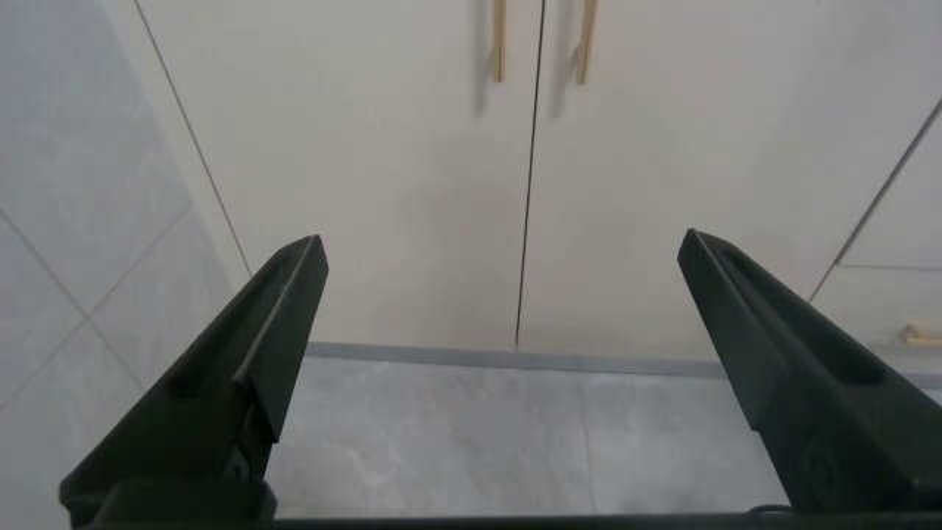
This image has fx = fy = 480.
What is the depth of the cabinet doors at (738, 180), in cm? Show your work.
Physical size ≈ 40.0 cm
Edges: (533, 180), (883, 180)
Size in the image = 883 − 533 = 350 px
Depth = focal length × physical size / size in the image = 480 × 40.0 / 350 = 54.9 cm
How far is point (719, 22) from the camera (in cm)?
44.2
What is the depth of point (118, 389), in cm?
51.0
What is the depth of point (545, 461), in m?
0.75
